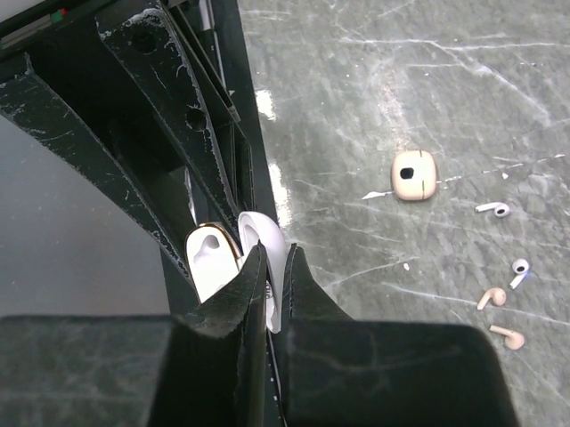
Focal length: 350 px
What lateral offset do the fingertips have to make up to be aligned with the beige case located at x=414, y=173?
right by 13.4cm
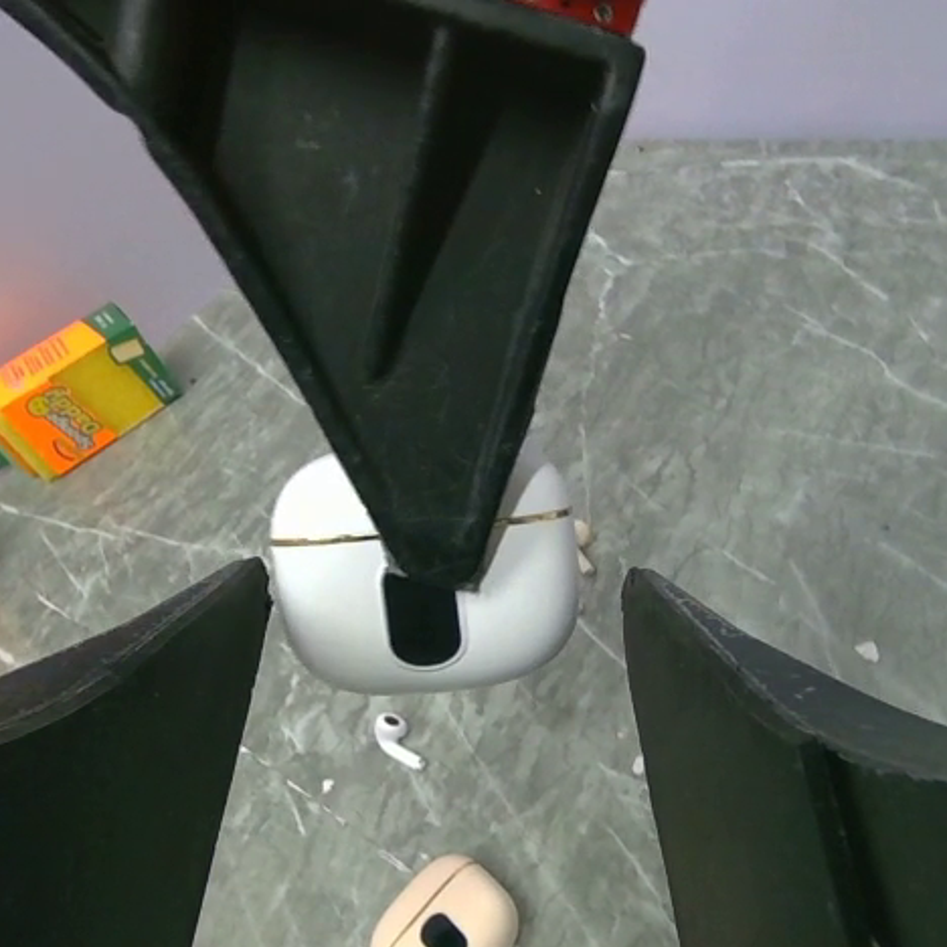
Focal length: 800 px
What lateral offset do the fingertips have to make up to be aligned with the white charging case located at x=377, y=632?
left by 1.0cm
